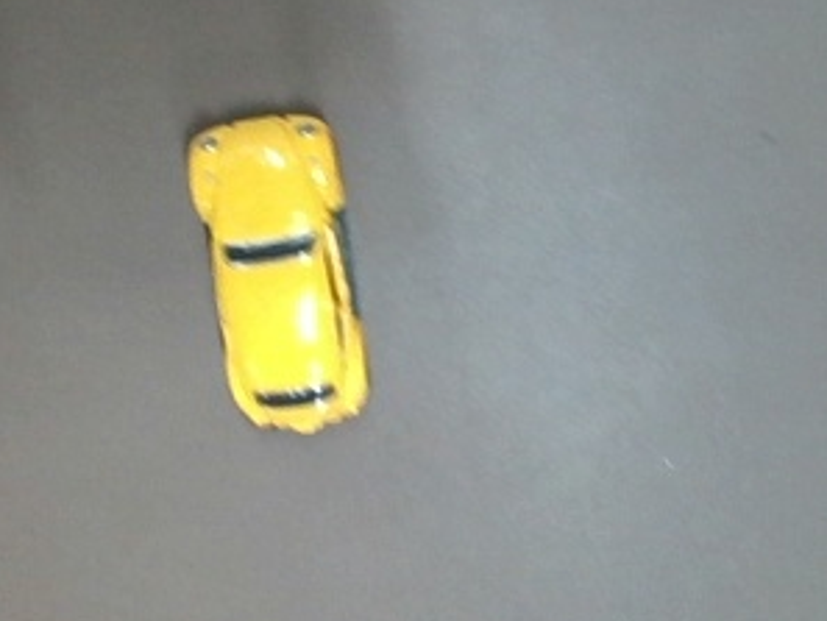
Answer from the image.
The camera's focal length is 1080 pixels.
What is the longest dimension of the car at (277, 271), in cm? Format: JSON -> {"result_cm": 10.3}
